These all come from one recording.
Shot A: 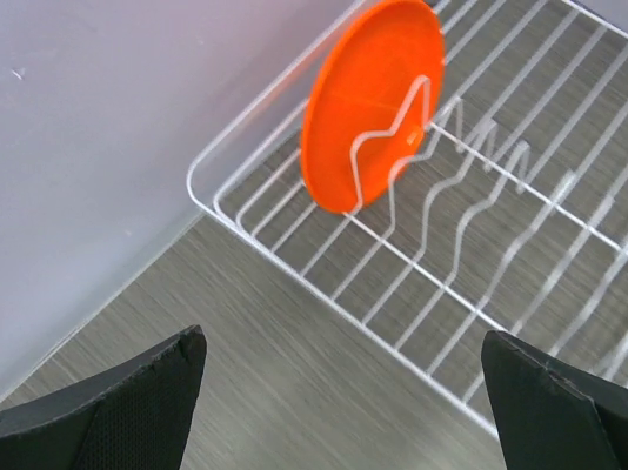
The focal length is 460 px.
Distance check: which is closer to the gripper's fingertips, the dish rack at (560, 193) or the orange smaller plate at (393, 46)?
the orange smaller plate
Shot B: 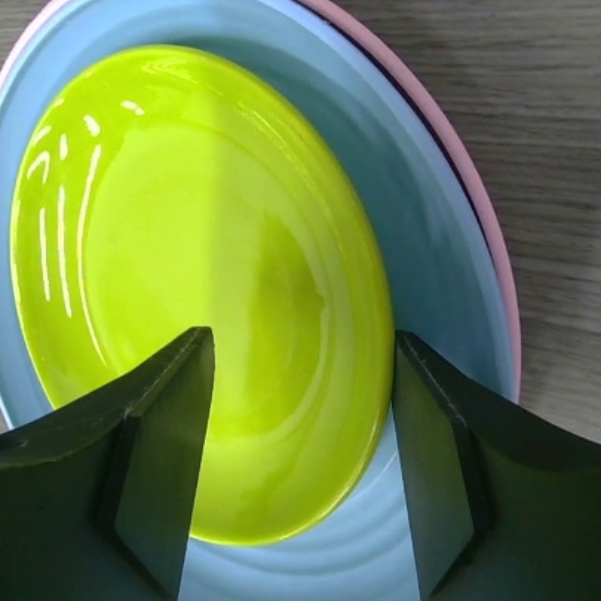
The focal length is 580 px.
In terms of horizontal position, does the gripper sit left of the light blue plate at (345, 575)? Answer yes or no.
yes
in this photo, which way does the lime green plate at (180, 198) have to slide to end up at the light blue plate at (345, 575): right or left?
right
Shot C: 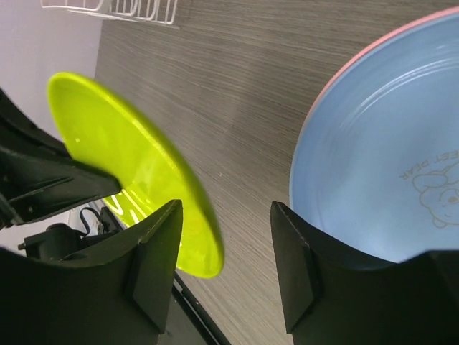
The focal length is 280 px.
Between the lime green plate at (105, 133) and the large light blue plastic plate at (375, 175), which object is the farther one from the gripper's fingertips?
the large light blue plastic plate
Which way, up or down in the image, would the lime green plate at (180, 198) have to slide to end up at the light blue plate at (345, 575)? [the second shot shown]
down
